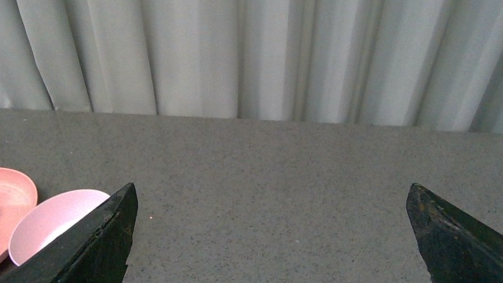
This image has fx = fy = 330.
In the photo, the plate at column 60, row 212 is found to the left of the gripper.
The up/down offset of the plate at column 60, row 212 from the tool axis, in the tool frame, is 256 mm down.
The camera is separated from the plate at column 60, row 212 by 434 mm.
